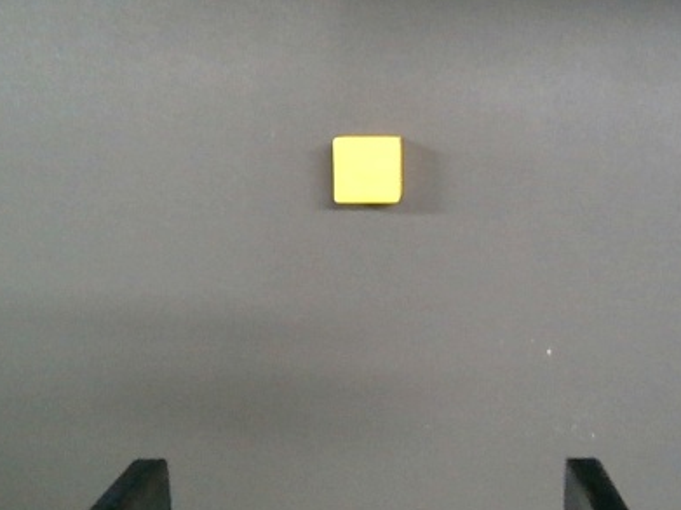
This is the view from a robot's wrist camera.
Along the camera's viewing axis, the block @ x=364, y=169 is 0.51 m out.
Along the camera's viewing axis, the point at x=469, y=40 is 0.53 m out.
Along the camera's viewing axis, the point at x=366, y=385 is 0.59 m out.
Along the camera's viewing axis, the point at x=209, y=359 is 0.61 m out.
Along the camera's viewing axis, the point at x=403, y=47 is 0.54 m out.
Along the camera's viewing axis, the point at x=392, y=126 is 0.55 m out.
